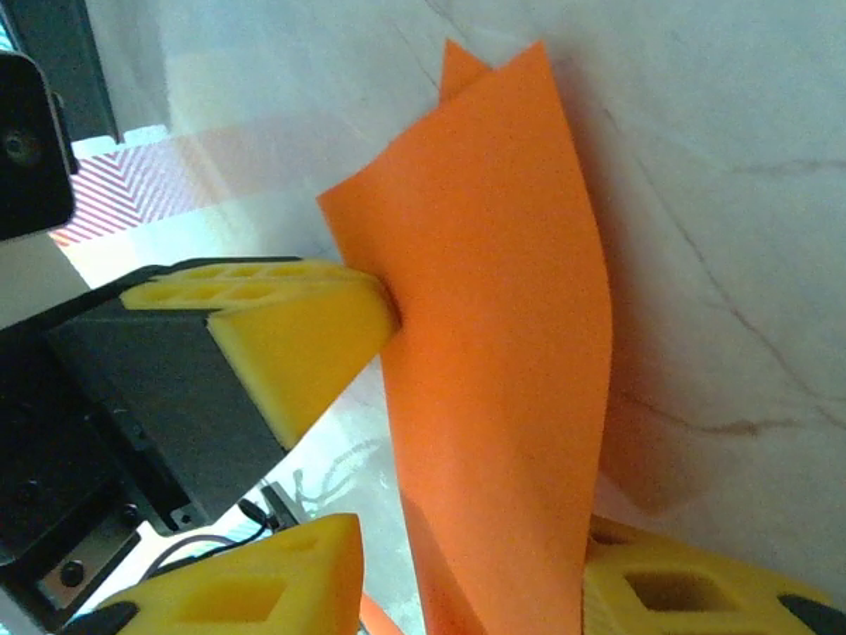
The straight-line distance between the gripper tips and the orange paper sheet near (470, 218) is 2.1 in.
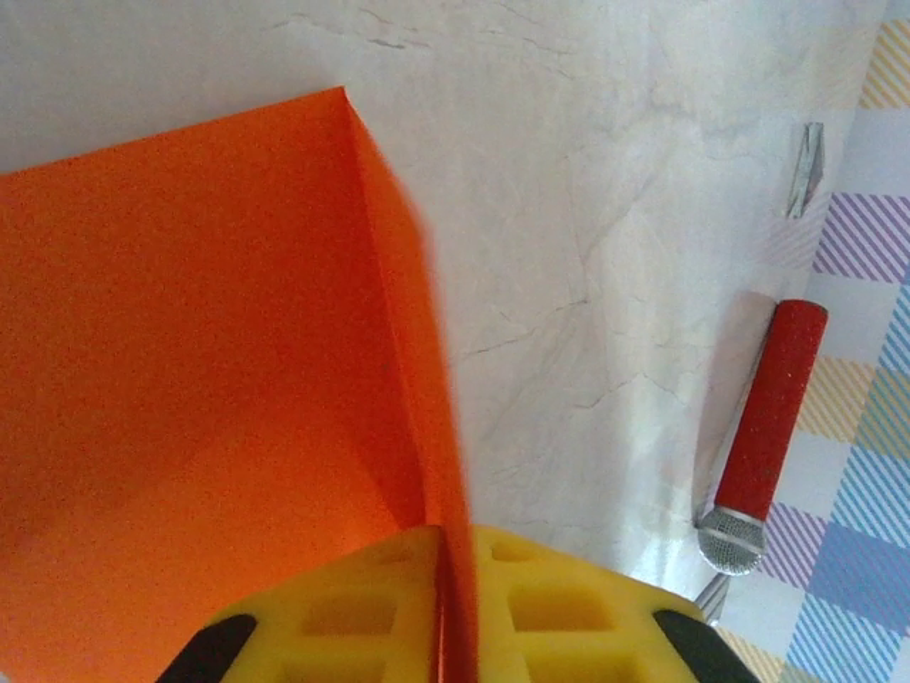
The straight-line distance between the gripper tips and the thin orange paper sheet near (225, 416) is 2.0 in.
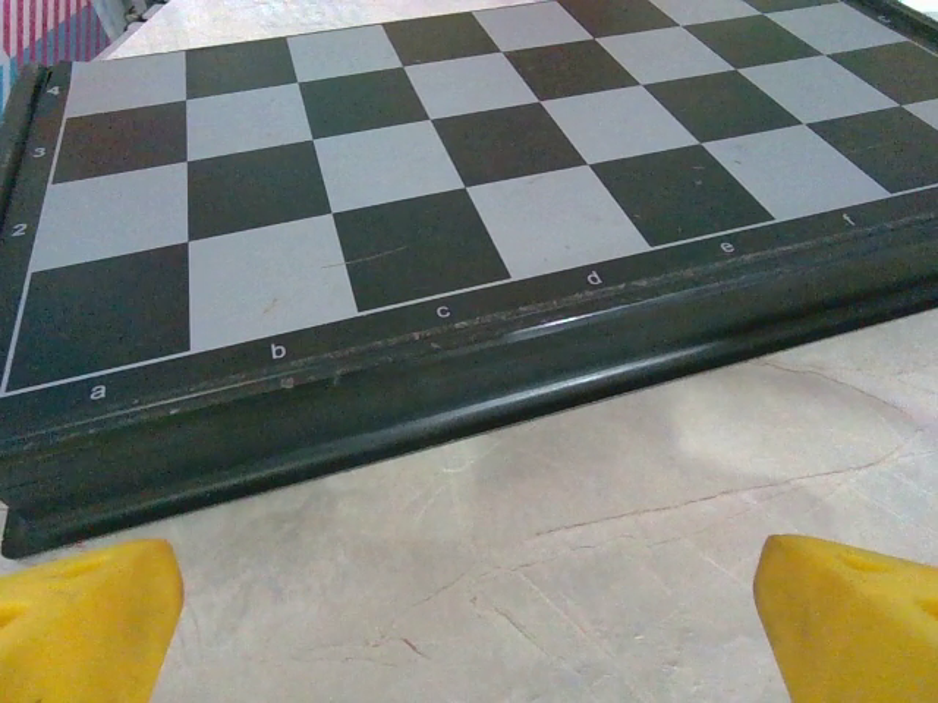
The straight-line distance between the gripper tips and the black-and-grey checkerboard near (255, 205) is 5.0 in.
